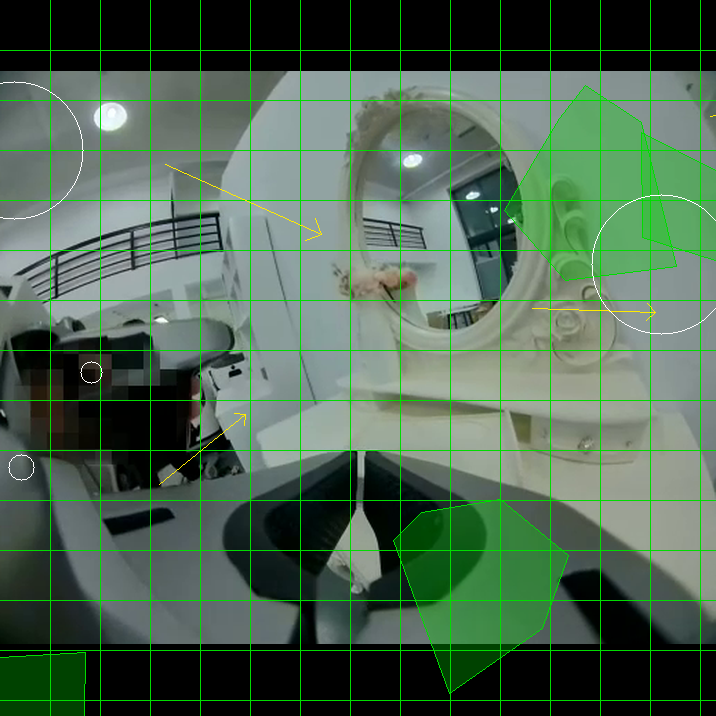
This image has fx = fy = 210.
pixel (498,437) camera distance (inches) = 9.2
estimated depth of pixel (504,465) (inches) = 7.4
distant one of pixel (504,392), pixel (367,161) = pixel (367,161)
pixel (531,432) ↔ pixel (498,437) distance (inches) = 3.3
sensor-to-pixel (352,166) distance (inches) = 18.3
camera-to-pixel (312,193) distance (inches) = 26.9
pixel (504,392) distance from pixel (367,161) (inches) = 26.1
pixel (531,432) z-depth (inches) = 10.0
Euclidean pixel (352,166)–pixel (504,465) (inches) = 29.0
